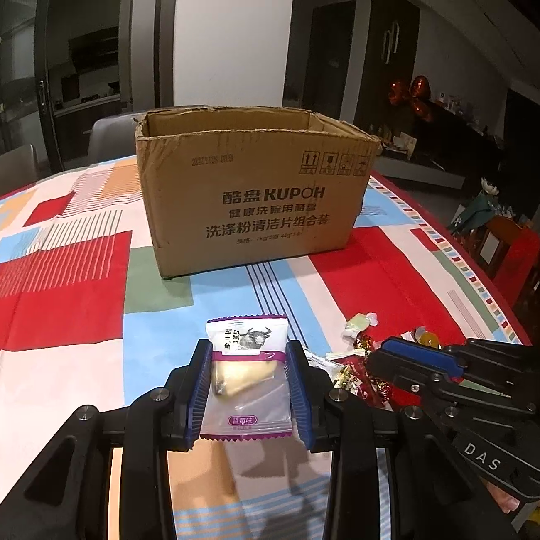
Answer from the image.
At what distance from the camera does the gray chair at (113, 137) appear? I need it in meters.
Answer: Close to 0.547 meters.
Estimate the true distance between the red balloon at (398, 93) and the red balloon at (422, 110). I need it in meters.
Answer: It's about 0.288 meters.
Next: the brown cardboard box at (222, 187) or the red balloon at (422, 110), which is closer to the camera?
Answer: The brown cardboard box, it seems.
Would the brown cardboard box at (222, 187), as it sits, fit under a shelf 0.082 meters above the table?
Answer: no
